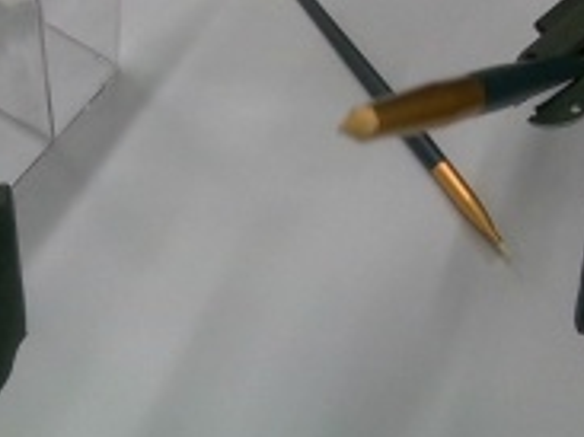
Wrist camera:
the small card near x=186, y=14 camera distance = not visible
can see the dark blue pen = yes
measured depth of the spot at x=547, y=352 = 0.239 metres
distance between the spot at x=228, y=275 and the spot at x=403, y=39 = 0.133 metres
